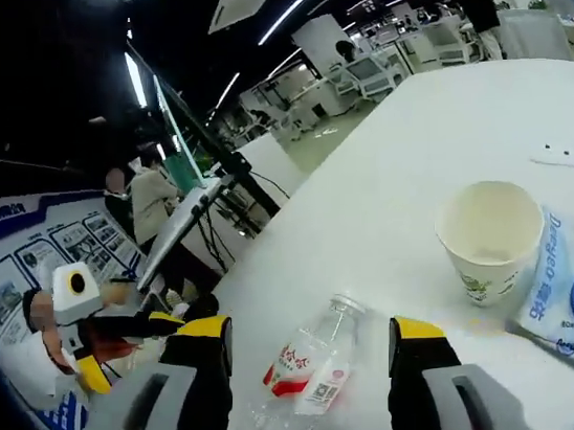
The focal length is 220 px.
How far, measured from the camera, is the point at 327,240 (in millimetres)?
308

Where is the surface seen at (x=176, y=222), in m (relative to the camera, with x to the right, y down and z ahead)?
(-0.232, 0.014, 0.422)

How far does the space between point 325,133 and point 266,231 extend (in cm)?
343.3

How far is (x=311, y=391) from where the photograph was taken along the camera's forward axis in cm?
11.8

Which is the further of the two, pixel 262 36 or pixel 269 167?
pixel 262 36

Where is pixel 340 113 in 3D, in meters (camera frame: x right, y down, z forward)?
(0.958, -1.877, 3.673)

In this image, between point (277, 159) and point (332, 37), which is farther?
point (332, 37)

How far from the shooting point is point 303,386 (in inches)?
4.74

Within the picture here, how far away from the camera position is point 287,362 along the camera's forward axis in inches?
5.55

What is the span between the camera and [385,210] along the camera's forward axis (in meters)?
0.27

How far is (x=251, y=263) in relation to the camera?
404mm

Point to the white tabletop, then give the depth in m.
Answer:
(431, 122), 0.339 m

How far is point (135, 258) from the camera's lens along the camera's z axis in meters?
3.30

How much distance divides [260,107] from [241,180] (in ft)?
16.55

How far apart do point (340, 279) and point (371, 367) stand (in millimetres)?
112

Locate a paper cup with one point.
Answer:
[489,238]

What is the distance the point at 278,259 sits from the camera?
0.35 m

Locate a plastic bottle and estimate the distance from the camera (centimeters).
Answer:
(307, 378), 12.4 centimeters

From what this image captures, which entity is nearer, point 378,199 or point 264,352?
point 264,352

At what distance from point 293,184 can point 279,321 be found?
5.977 feet
